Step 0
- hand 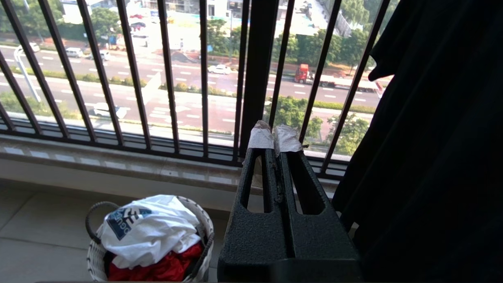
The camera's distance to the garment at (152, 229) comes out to 77 cm.
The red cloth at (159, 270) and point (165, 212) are 16 cm apart.
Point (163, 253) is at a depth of 76 cm.
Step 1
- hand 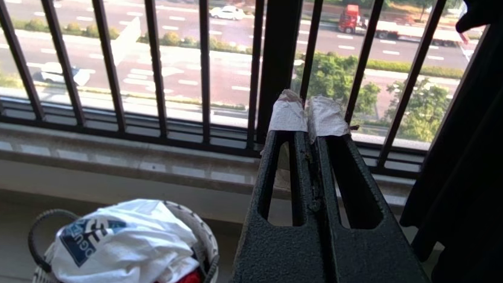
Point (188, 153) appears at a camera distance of 121 cm.
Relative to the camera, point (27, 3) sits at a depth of 98 cm.
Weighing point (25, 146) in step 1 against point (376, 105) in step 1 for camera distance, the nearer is point (376, 105) in step 1.
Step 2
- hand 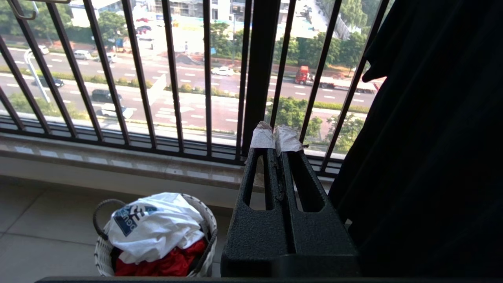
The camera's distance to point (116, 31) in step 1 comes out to 99 cm.
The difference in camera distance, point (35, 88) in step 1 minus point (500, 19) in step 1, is 71 cm.
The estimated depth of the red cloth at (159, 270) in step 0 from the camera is 75 cm.
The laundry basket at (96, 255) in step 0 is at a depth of 83 cm.
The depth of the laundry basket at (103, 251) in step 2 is 82 cm.
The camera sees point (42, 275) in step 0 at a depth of 105 cm.
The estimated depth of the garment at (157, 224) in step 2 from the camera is 77 cm.
